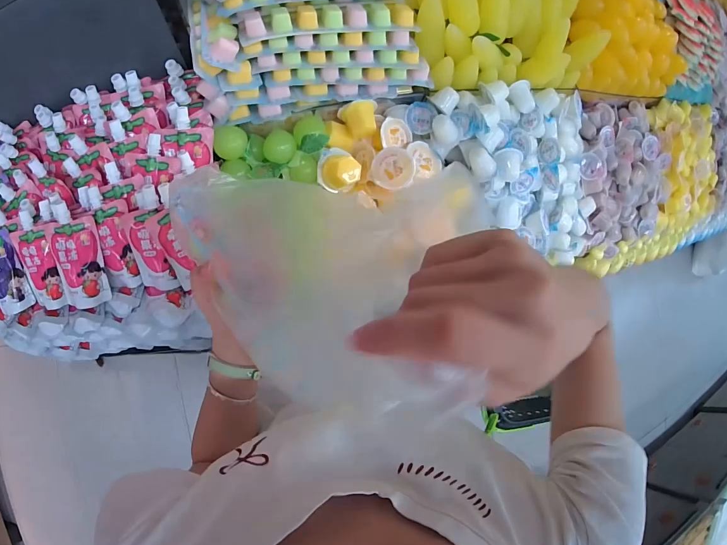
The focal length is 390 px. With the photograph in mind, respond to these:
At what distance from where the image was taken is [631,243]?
67.1 cm

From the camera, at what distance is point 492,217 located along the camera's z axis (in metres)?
0.54

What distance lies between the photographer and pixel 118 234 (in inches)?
15.89

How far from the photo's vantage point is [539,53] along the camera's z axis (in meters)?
0.48

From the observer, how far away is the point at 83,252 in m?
0.39

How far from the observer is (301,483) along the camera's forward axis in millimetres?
252

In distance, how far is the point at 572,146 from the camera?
1.737 feet

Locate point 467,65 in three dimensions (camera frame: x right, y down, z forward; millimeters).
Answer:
(155, -271, 458)

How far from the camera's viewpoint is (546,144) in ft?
1.75

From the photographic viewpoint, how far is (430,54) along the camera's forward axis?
0.45 m

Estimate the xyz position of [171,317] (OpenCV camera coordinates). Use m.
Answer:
(-0.241, 0.061, 0.448)
